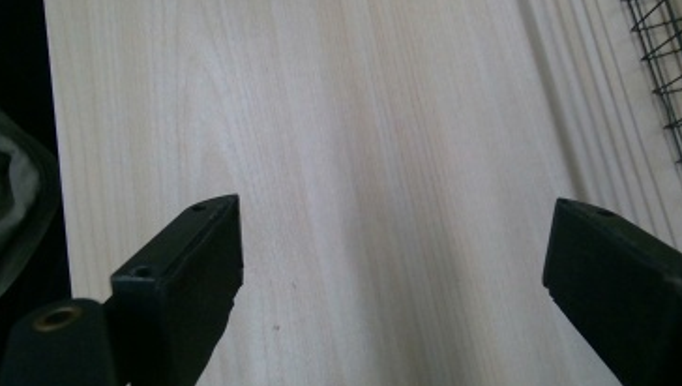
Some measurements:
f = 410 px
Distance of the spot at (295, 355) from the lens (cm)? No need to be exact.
16 cm or so.

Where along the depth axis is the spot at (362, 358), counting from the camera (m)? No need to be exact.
About 0.16 m from the camera.

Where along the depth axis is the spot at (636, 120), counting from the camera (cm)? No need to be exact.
15 cm.

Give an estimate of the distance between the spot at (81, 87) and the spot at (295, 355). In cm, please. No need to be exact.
Roughly 15 cm in a straight line.

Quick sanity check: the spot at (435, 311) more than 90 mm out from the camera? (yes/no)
Yes.

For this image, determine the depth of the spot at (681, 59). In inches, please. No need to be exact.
Looks like 6 in.

